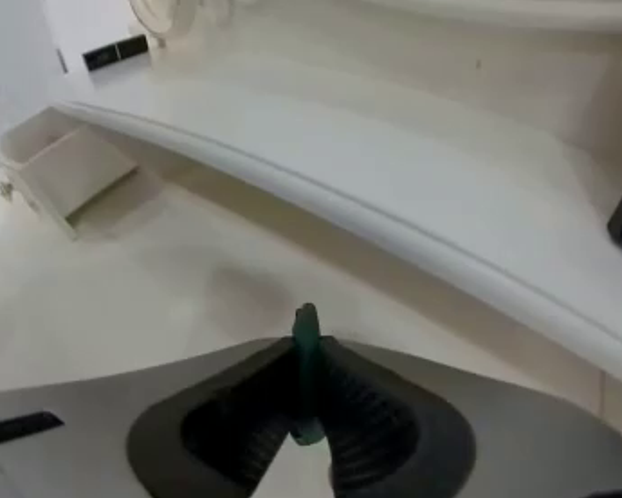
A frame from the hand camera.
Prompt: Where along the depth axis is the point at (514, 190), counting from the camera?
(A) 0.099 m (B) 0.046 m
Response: A

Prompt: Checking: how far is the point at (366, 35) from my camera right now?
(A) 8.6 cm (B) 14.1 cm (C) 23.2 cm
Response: B

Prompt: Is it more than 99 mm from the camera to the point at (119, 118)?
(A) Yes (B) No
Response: A

